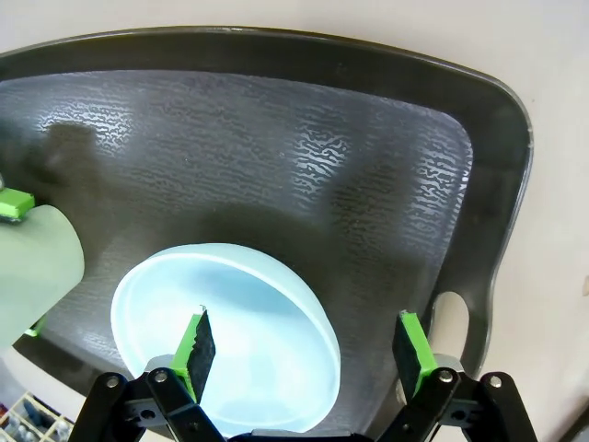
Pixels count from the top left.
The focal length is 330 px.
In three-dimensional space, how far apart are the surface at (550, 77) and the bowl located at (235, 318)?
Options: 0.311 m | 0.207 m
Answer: 0.207 m
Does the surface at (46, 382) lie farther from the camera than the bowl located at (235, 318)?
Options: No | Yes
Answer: Yes
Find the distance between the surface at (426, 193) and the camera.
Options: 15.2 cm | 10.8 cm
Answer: 15.2 cm
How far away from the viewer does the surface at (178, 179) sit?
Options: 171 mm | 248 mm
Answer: 171 mm
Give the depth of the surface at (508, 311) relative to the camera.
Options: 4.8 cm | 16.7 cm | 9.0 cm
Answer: 16.7 cm
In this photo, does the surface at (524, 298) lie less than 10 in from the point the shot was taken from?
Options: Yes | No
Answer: Yes
